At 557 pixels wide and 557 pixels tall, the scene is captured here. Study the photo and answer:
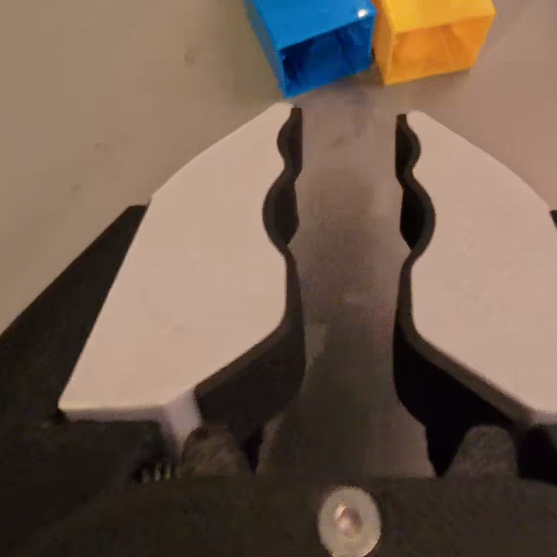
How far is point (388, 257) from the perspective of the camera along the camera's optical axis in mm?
159

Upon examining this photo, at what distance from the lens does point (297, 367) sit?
81 mm

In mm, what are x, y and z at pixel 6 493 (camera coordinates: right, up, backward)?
(-27, -20, -67)

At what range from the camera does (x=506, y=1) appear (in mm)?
165

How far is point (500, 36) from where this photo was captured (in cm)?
16.4

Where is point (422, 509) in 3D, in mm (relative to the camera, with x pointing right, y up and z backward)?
(14, -21, -57)

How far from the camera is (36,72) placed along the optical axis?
18.0cm

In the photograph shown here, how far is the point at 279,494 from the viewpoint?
0.195 feet

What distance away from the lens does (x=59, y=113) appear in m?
0.177

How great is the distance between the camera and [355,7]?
0.138 metres

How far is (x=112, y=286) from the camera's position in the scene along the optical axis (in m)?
0.085
